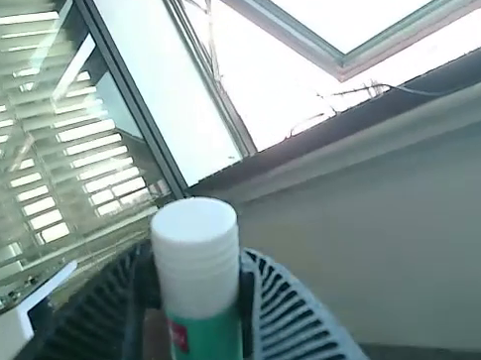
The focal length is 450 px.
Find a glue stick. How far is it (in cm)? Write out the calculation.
Pixel: (194, 229)
Edge pixels: (163, 303), (236, 300)
Size in the image = √((236 - 163)² + (303 - 300)²) = 73 px
Physical size ≈ 1.9 cm
Depth = focal length · physical size / size in the image = 450 · 1.9 / 73 = 11.7 cm
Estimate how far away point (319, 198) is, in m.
0.59
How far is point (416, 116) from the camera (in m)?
0.44
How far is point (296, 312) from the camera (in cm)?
9.6
